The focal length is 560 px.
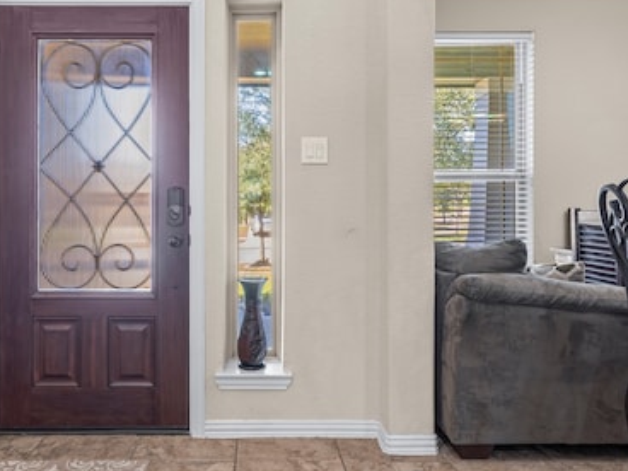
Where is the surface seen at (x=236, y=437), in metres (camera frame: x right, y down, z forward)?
(-0.36, 0.92, 2.57)

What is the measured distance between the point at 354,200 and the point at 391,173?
0.25 m

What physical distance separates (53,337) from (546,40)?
13.9 feet

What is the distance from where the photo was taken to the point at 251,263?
9.47 ft

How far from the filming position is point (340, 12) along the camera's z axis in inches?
101

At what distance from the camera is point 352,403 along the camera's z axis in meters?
2.64

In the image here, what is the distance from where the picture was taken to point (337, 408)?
2.64 metres

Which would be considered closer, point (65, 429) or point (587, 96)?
point (65, 429)

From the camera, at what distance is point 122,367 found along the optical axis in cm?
254

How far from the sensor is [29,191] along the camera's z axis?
8.06 ft

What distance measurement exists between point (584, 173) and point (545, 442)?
9.52 ft

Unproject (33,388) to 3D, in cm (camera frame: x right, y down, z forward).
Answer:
(-130, 71, 249)

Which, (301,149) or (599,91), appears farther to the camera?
(599,91)

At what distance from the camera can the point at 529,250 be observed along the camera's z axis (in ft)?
15.3

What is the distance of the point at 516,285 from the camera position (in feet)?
7.73

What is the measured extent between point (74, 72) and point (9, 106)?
0.33m

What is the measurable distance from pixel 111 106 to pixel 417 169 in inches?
55.9

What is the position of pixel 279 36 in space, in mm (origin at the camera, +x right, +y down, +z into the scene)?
(-181, -998, 2749)

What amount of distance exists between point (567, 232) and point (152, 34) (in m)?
3.61

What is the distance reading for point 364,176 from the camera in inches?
103
